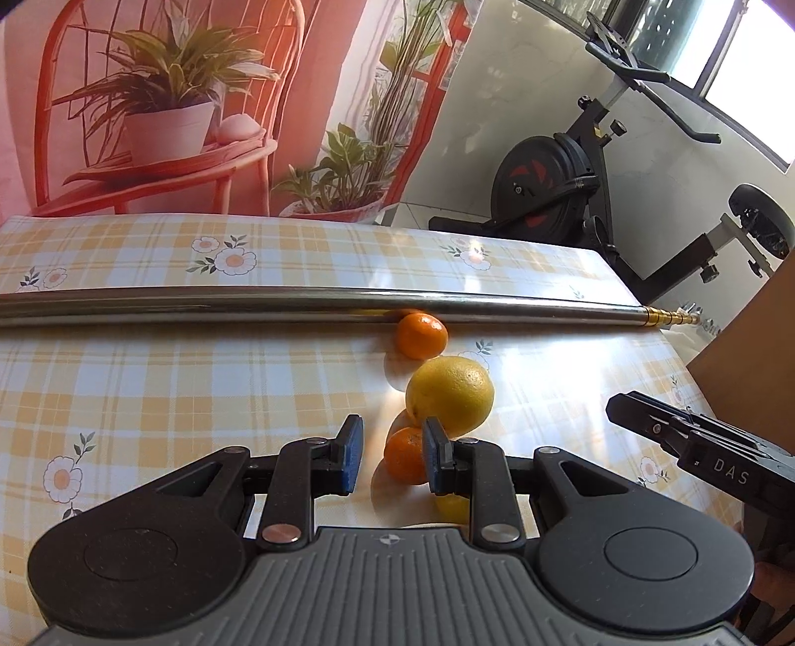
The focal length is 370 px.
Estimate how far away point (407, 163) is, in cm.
94.1
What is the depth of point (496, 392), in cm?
30.1
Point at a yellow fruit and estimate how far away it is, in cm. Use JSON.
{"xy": [453, 508], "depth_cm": 19.9}
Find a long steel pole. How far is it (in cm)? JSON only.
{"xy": [249, 300], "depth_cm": 25.3}
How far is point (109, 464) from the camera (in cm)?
16.8
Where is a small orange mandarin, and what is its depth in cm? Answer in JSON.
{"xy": [421, 335], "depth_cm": 28.1}
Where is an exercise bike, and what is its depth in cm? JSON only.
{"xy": [572, 179], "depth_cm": 100.2}
